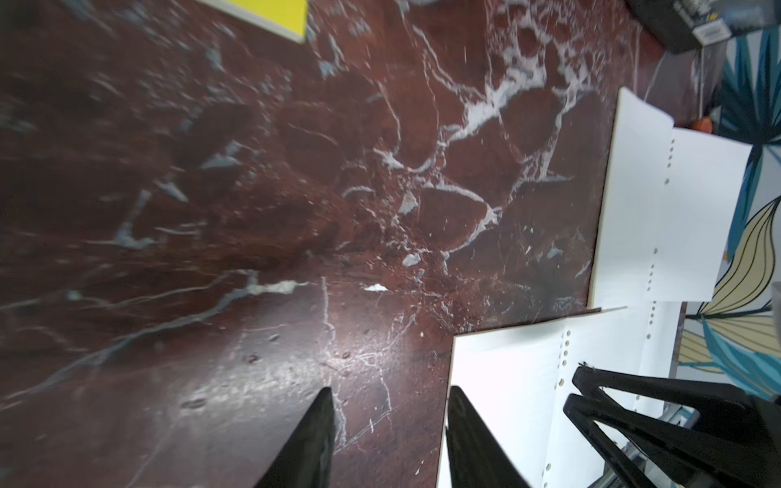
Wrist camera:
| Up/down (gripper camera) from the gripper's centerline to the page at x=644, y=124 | up |
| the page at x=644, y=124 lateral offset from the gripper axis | right by 11 inches |
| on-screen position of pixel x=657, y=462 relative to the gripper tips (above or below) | below |
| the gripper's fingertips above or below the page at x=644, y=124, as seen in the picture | below |
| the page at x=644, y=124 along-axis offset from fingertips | 11 inches |
